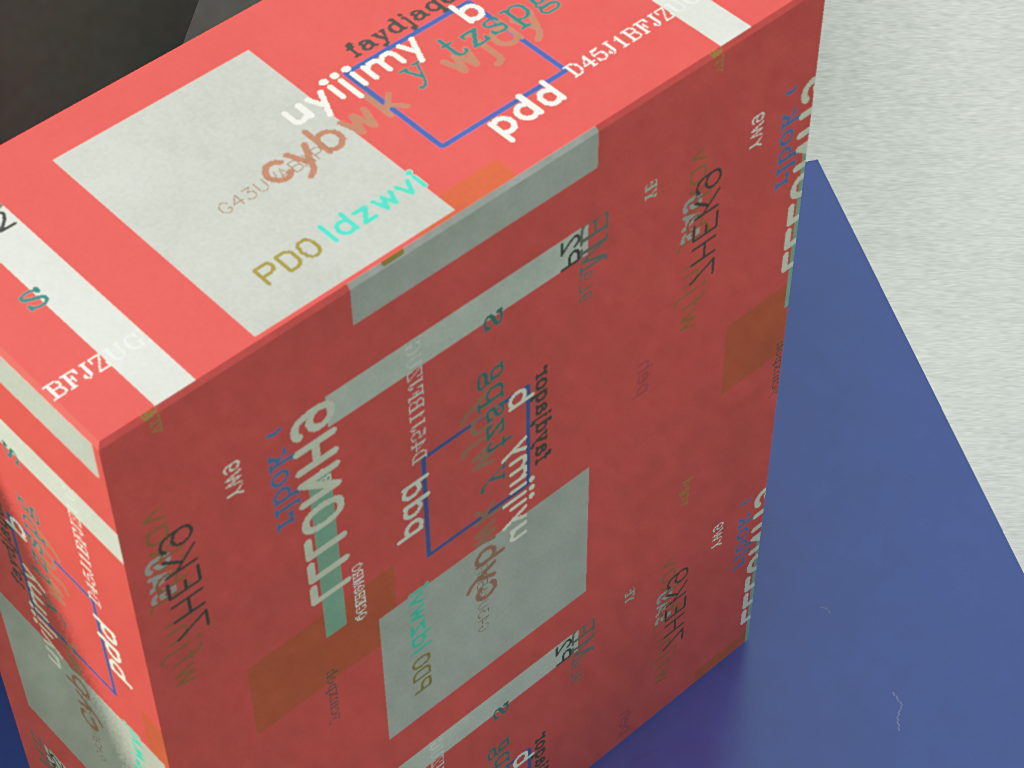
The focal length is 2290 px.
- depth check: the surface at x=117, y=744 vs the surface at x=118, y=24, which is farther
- From the camera's viewpoint, the farther of the surface at x=117, y=744 and the surface at x=118, y=24 is the surface at x=118, y=24.
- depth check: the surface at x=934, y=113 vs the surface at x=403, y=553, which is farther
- From the camera's viewpoint, the farther of the surface at x=934, y=113 and the surface at x=403, y=553 is the surface at x=934, y=113.
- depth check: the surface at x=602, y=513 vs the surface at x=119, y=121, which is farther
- From the camera's viewpoint, the farther of the surface at x=602, y=513 and the surface at x=119, y=121 is the surface at x=602, y=513.
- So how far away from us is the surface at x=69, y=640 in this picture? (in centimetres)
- The distance from the camera to the surface at x=69, y=640 comes out to 40.0 cm.
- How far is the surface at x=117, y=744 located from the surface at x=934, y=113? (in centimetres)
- Measured in 3D, the distance from the surface at x=117, y=744 to the surface at x=934, y=113 is 173.0 cm.
